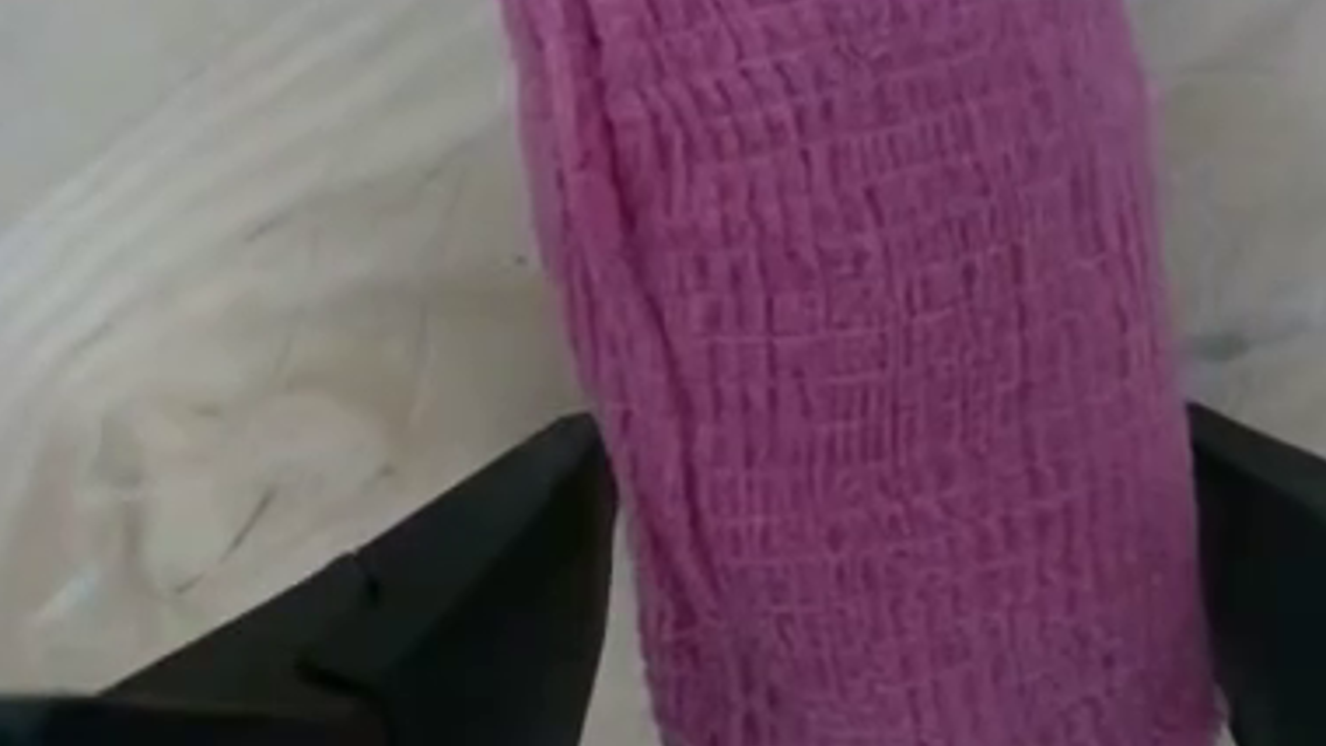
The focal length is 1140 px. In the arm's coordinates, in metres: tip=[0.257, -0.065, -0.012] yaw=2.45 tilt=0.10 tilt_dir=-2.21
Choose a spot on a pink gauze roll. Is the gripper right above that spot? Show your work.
Pink gauze roll: at (827, 204)
Spot straight below the gripper: (887, 444)
Offset right in the image ≈ -0.007 m
Offset up in the image ≈ 0.028 m
Image right, in the arm's axes = (cos(yaw), sin(yaw)) = (cos(2.45), sin(2.45)) = (-0.770, 0.638)
Image up, in the arm's axes = (-sin(yaw), cos(yaw)) = (-0.638, -0.770)
Move = offset right · image right + offset up · image up = -0.007 · (-0.770, 0.638) + 0.028 · (-0.638, -0.770) = (-0.012, -0.026) m
Target = tip + move = (0.257, -0.065) + (-0.012, -0.026) = (0.245, -0.091) m
Distance to move = √((-0.012)² + (-0.026)²) = 0.029 m
Lined up (within 0.02 m)? 0.029 ≥ 0.02, so no
